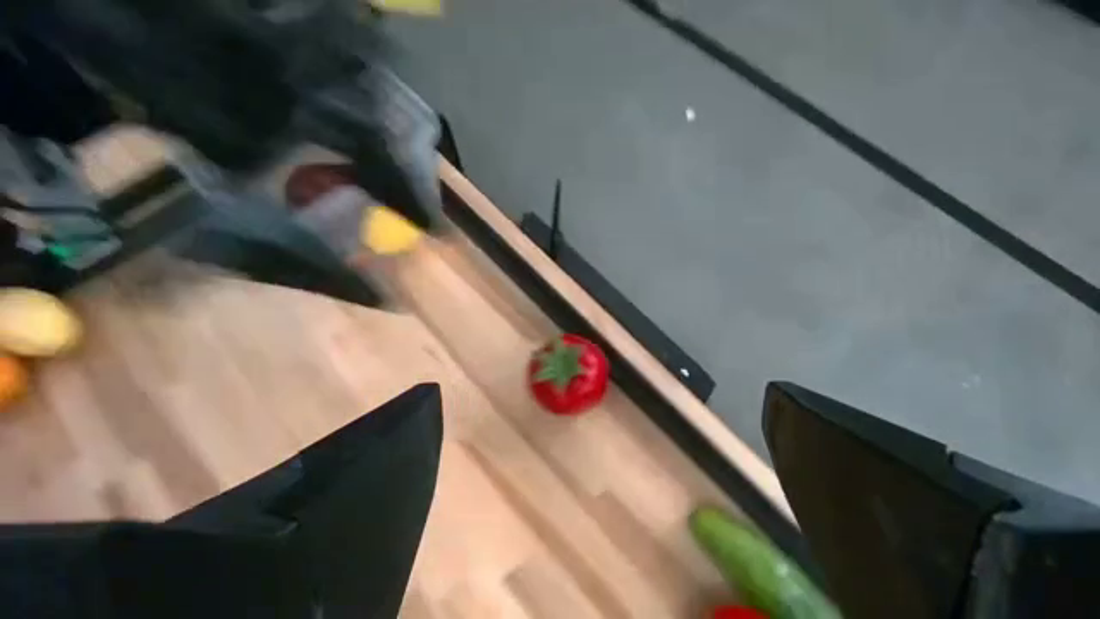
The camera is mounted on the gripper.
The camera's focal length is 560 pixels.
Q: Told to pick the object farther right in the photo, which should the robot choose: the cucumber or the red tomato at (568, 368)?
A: the cucumber
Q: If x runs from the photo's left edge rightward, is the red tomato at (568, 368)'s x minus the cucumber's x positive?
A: no
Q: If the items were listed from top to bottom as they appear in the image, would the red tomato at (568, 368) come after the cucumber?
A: no
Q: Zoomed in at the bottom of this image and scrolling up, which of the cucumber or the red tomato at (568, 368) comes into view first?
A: the cucumber
